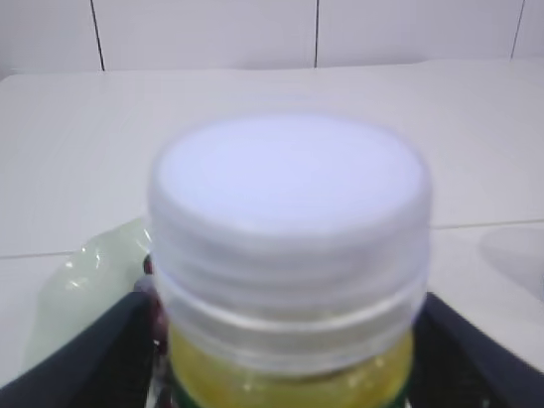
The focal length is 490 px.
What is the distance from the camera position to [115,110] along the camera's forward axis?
714 mm

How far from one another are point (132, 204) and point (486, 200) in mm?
339

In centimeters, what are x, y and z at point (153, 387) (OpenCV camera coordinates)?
(-6.4, 9.9, 26.6)

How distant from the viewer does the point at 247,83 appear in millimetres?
829

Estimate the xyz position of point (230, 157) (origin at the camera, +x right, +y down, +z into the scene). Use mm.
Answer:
(-7, -8, 80)

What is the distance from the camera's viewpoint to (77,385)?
7.8 cm

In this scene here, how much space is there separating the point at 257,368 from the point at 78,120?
67.7cm

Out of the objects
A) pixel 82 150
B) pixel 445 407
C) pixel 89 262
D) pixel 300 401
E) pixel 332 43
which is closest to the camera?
pixel 300 401

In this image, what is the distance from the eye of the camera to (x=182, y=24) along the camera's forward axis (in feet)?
2.884

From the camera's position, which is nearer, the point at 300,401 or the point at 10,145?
the point at 300,401

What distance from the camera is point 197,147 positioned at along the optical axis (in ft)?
0.274

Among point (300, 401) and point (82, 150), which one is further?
point (82, 150)

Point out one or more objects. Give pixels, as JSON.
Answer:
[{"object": "bottle", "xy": [287, 272]}]

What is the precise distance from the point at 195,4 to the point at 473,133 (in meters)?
0.532

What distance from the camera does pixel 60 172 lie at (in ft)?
1.767

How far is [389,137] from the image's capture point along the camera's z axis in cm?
58.2

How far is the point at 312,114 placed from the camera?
685 millimetres

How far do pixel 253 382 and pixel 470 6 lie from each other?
98.6cm
